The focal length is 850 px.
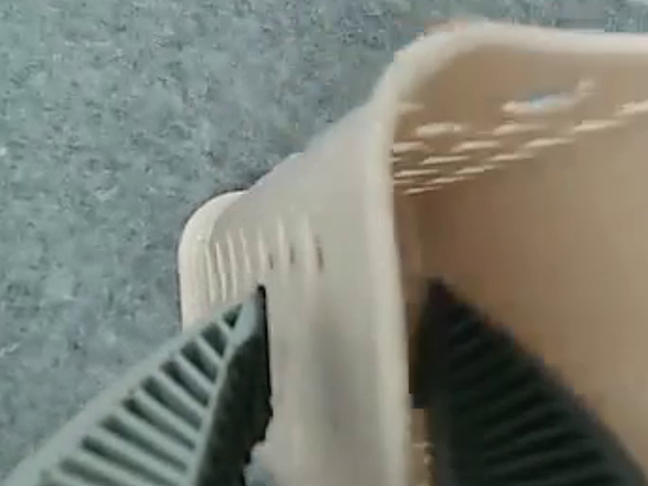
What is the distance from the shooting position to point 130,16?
0.275 meters

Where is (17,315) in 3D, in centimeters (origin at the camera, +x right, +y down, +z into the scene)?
(-8.5, 2.0, 24.1)

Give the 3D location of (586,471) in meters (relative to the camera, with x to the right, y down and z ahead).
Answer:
(0.029, 0.025, 0.094)

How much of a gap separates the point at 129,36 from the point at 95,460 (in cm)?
20.0

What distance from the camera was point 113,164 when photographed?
0.852 feet

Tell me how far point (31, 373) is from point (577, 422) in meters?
0.174

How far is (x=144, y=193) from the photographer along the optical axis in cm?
26.0

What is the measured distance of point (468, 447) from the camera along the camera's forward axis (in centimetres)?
9.9

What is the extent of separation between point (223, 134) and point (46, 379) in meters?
0.091

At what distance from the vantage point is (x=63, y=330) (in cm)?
24.2

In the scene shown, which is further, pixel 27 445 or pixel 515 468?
pixel 27 445

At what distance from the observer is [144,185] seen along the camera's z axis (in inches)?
10.25

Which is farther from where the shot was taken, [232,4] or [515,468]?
[232,4]

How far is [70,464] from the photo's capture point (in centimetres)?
9.8

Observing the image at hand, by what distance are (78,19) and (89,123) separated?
3.5cm

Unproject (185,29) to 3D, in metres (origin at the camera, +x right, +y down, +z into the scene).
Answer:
(-0.045, -0.070, 0.279)

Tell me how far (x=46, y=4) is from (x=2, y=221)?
0.072m

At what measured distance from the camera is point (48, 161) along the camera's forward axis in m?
0.255

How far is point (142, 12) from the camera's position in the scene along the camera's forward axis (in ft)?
0.906

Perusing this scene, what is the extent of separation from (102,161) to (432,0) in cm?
13.4

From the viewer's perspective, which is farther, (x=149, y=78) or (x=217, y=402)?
(x=149, y=78)
